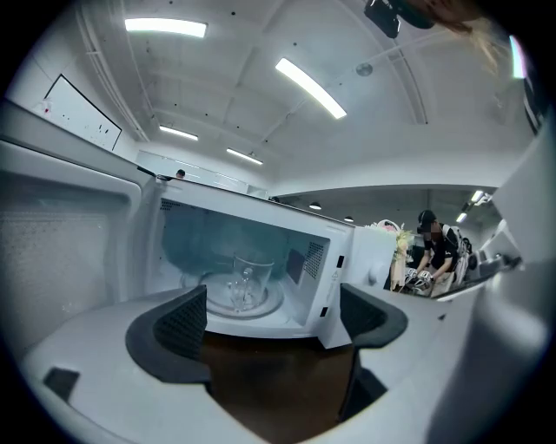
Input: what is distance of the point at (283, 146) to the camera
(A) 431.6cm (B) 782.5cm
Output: (A)
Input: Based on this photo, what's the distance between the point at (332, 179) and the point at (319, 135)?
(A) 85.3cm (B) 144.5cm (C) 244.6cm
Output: (B)
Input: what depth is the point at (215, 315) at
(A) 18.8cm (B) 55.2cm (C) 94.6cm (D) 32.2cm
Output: (A)
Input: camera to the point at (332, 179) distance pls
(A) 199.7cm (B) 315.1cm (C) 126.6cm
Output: (B)
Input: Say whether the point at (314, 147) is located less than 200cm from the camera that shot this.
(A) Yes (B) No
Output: (B)
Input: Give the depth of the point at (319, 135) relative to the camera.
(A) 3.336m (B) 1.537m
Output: (A)
